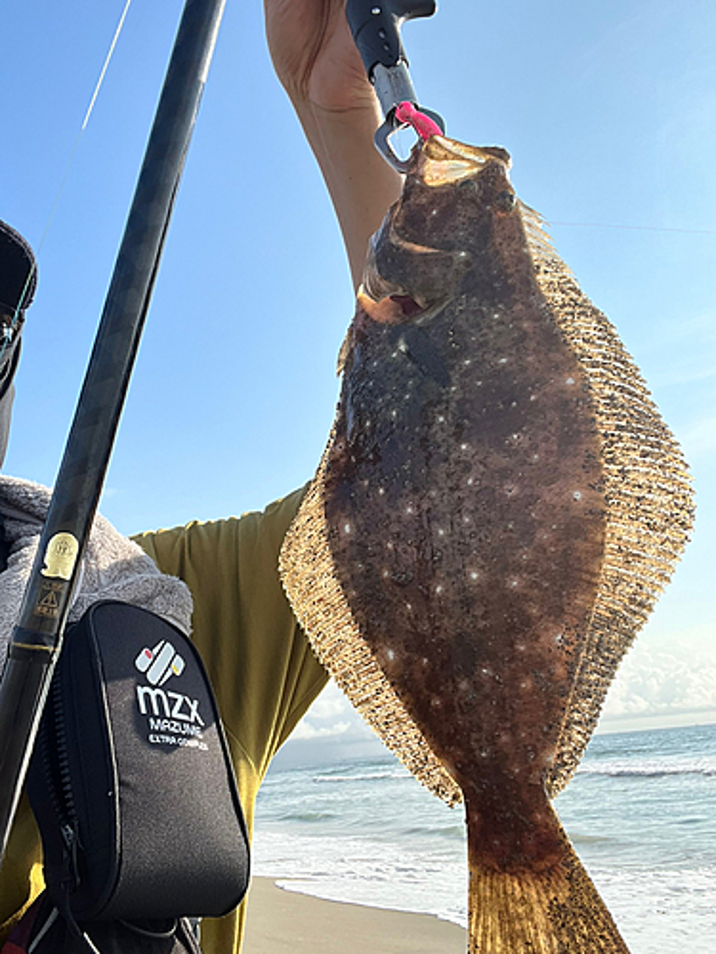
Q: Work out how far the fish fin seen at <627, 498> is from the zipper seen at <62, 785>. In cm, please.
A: 36.8
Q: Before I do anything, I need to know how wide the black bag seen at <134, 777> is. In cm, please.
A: 12.1
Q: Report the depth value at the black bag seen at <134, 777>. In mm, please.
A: 560
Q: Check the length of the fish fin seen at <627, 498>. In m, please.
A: 0.301
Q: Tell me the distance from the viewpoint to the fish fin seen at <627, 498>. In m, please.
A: 0.505
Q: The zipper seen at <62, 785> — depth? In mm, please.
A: 575
